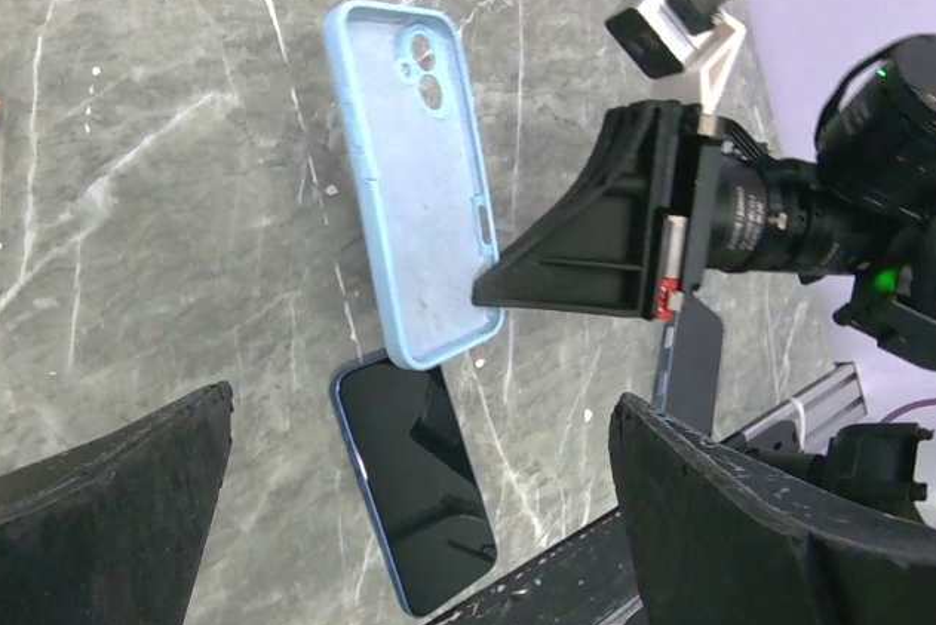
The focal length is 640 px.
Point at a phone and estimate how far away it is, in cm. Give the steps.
Pixel: (393, 403)
Endpoints: (377, 357), (456, 595)
Size in the image = sqrt((456 - 377)^2 + (595 - 357)^2) = 251 px
Physical size ≈ 14.8 cm
Distance from the camera = focal length * physical size / size in the image = 640 * 14.8 / 251 = 37.7 cm
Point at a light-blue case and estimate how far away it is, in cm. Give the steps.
Pixel: (402, 88)
Endpoints: (385, 3), (455, 354)
Size in the image = sqrt((455 - 385)^2 + (354 - 3)^2) = 358 px
Physical size ≈ 15.4 cm
Distance from the camera = focal length * physical size / size in the image = 640 * 15.4 / 358 = 27.5 cm
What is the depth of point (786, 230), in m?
0.30
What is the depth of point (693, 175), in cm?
28.6
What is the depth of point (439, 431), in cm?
38.3
